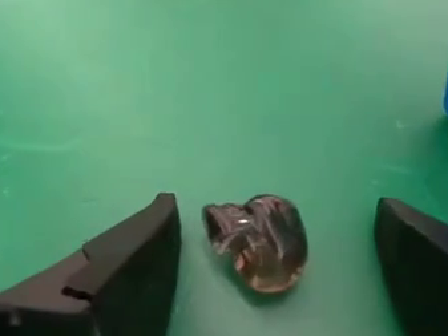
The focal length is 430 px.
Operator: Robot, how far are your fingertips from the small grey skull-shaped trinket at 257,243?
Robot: 1.4cm.
